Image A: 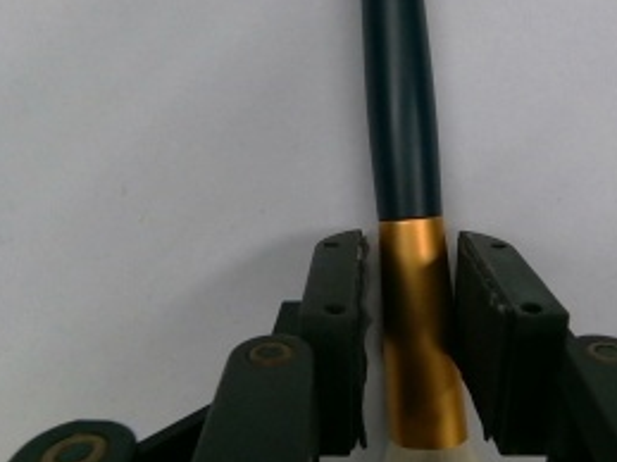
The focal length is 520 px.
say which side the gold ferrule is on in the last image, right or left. right
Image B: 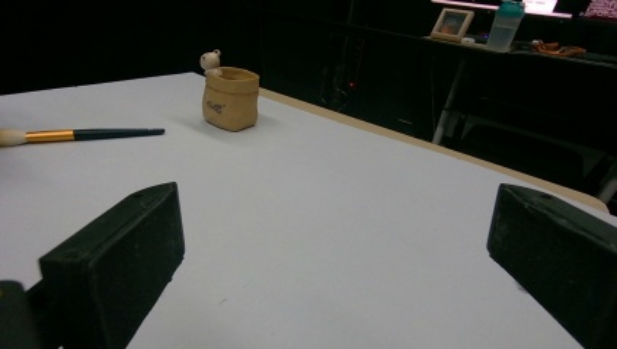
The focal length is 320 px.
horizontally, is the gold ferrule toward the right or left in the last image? left
